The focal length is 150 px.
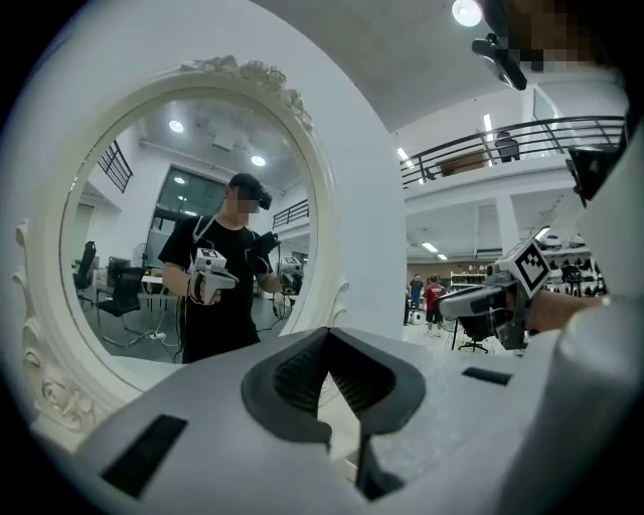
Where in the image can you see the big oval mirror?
(182, 241)

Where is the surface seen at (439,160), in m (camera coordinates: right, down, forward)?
(2.417, -1.999, 2.436)

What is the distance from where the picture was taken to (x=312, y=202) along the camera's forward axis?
32.9 cm

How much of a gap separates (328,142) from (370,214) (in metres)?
0.258

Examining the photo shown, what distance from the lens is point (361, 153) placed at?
47.5 centimetres

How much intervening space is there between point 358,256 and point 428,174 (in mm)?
3452

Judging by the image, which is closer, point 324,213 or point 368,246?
point 324,213

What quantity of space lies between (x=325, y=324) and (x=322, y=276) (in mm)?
100

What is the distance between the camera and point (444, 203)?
2122 millimetres

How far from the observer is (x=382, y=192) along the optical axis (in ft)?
1.877

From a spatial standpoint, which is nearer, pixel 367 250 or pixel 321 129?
pixel 321 129

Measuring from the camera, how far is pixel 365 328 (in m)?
0.448

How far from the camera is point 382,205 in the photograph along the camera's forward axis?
56.3 centimetres

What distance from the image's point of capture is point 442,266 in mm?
5277

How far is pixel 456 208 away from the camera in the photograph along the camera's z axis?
2.119 metres

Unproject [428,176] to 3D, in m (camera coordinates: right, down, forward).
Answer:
(2.179, -1.655, 2.619)

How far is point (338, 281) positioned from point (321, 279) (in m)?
0.043

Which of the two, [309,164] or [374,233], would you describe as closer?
[309,164]
